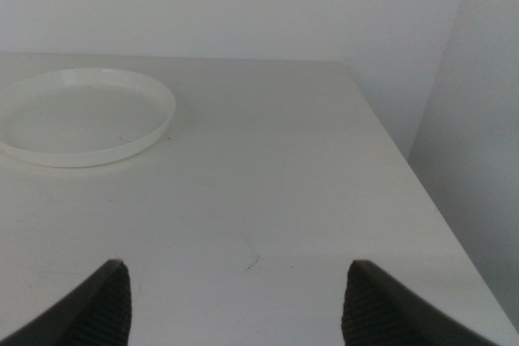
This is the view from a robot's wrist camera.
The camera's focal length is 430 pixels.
> Is the white bowl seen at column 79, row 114 positioned to the left or right of the gripper in this frame? Tell me briefly.
It's left for the white bowl.
> how much further does the gripper need to advance to be level with the white bowl
In centimeters, please. Tell me briefly.
Close to 36.0 centimetres.
